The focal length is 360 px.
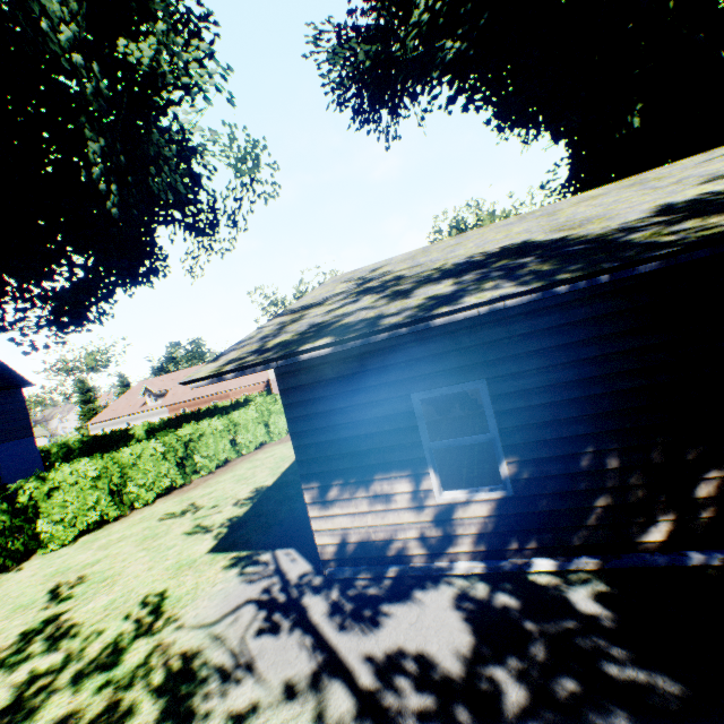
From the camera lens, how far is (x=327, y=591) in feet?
18.2

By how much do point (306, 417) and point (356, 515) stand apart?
169 centimetres

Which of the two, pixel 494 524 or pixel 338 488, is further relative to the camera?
pixel 338 488

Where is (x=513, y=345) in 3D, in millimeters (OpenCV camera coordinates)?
(1957, -213, 4691)

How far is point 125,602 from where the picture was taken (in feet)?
21.9

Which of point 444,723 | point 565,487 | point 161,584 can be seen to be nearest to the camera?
point 444,723

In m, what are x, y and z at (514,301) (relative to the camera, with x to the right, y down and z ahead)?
(1.48, -0.59, 3.52)

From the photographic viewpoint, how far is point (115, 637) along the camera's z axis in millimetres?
5680

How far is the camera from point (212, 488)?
13352 mm

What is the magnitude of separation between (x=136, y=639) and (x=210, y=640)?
142 cm

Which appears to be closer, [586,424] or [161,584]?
[586,424]

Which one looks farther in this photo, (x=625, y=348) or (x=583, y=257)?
(x=625, y=348)

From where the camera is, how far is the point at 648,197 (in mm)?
5504

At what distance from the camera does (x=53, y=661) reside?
547 centimetres

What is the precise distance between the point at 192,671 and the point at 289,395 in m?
3.71

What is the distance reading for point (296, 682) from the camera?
4027 mm

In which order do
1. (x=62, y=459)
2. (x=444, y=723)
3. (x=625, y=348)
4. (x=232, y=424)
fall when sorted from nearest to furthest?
(x=444, y=723), (x=625, y=348), (x=232, y=424), (x=62, y=459)

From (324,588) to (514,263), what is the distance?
548cm

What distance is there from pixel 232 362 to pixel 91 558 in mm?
8591

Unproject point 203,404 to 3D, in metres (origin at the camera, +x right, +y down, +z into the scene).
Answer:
(-19.92, 5.32, 45.38)

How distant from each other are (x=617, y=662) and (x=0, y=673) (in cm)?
836

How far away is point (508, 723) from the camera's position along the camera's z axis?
3098mm

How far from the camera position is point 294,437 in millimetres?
5809
